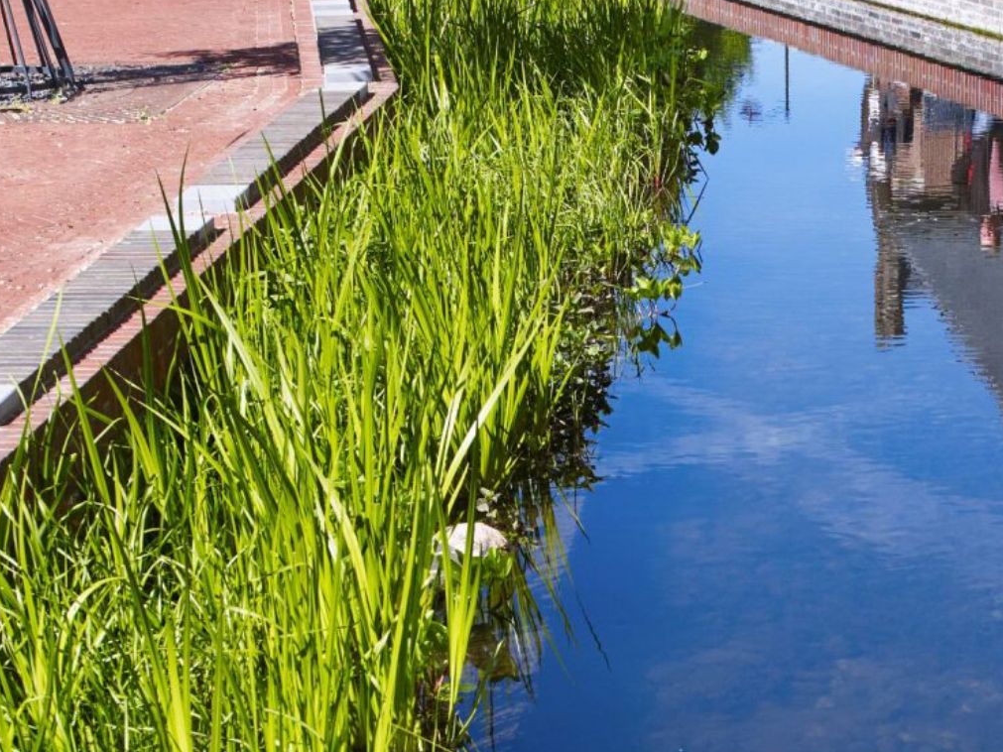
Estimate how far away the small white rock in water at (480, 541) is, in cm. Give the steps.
Opposite edges: (446, 537), (508, 543)
True span ~ 15.2 cm
Span in the image = sqrt((508 - 446)**2 + (543 - 537)**2) = 62 px
Focal length ~ 2250 px
Distance from the camera = focal length * true span / span in the image = 2250 * 15.2 / 62 = 551.6 cm
